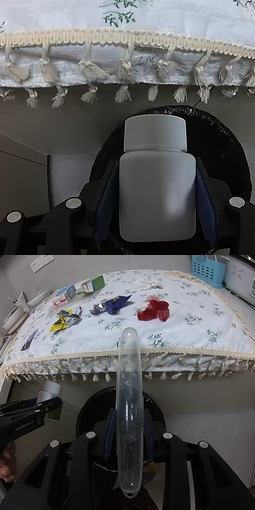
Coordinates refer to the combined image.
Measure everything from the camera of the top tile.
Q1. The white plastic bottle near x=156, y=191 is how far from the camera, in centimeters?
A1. 9 cm

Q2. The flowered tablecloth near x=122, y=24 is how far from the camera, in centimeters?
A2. 13 cm

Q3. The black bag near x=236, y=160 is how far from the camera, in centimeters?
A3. 36 cm

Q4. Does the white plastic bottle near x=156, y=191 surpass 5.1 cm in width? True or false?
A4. false

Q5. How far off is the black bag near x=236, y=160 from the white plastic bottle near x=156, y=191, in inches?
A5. 12 in

